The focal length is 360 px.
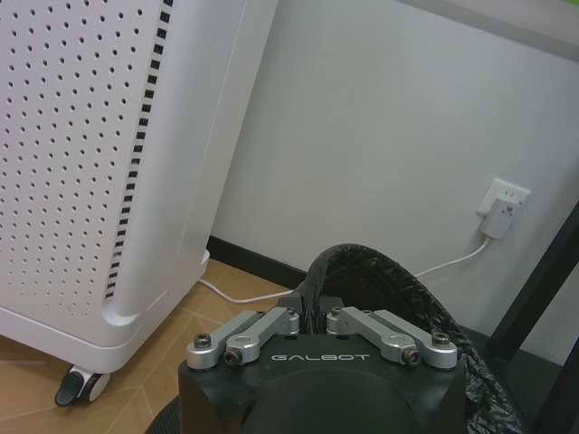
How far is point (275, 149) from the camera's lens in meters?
0.829

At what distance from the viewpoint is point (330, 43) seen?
746mm

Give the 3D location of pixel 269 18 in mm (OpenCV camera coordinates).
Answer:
(-34, -308, 533)

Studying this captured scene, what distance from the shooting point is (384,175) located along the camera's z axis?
2.658 ft

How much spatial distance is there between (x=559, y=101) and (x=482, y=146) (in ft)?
0.527

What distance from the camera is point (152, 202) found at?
1.282ft

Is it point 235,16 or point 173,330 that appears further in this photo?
point 173,330

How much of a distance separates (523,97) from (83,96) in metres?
0.786

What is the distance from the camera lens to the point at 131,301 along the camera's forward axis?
43.4 centimetres

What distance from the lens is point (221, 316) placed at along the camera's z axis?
73.2 centimetres

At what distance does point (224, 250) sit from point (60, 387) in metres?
0.512

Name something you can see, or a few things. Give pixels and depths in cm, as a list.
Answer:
- bin [398,298]: 33.3 cm

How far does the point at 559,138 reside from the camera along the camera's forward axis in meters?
0.734

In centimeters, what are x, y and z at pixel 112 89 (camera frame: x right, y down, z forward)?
(-17.1, -12.7, 33.7)

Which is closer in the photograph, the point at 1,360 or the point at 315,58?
the point at 1,360

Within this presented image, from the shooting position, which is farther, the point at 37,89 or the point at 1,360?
the point at 1,360

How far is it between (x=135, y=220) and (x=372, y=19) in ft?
2.053

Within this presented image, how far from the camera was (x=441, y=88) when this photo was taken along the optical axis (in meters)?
0.740
